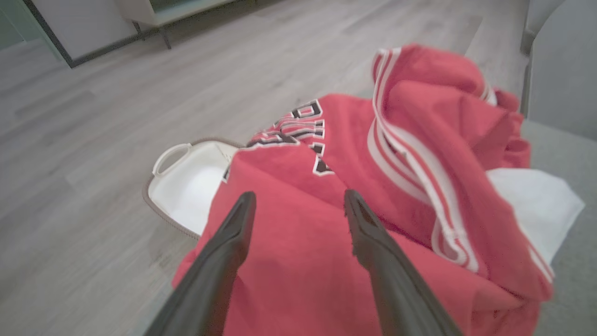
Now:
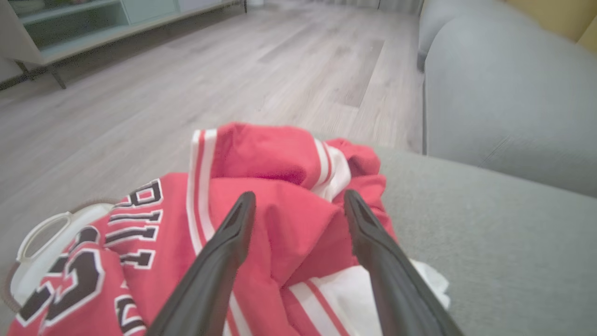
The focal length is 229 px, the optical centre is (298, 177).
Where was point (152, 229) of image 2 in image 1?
[320, 131]
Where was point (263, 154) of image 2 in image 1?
[439, 69]
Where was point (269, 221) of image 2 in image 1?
[458, 107]
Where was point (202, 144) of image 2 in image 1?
[390, 57]
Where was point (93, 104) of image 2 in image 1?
[194, 64]
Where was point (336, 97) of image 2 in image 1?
hidden
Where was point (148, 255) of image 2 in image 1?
[319, 147]
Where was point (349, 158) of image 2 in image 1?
[493, 93]
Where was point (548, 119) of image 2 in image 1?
out of view
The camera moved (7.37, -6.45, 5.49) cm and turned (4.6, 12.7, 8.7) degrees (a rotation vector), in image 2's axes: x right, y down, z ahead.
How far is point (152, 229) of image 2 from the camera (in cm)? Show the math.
Match in image 1: (320, 131)
Lens distortion: small
Corrected for the turn = (320, 131) rotated by (-4.6, -12.7, -8.7) degrees = (263, 151)
Disparity in x = 263 - 152 = 111 px
Pixels from centre = 263 - 298 = -35 px
Depth = (focal length * move right - pixels from centre * move ahead) / disparity = (229 * 7.37 - (-35) * 5.49) / 111 = (1687.73 - (-192.15)) / 111 = 1879.88 / 111 = 16.9 cm
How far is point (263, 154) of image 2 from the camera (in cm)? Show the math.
Match in image 1: (439, 69)
Lens distortion: small
Corrected for the turn = (439, 69) rotated by (-4.6, -12.7, -8.7) degrees = (359, 86)
Disparity in x = 359 - 263 = 96 px
Pixels from centre = 359 - 298 = 61 px
Depth = (focal length * move right - pixels from centre * move ahead) / disparity = (229 * 7.37 - 61 * 5.49) / 96 = (1687.73 - 334.89) / 96 = 1352.84 / 96 = 14.1 cm
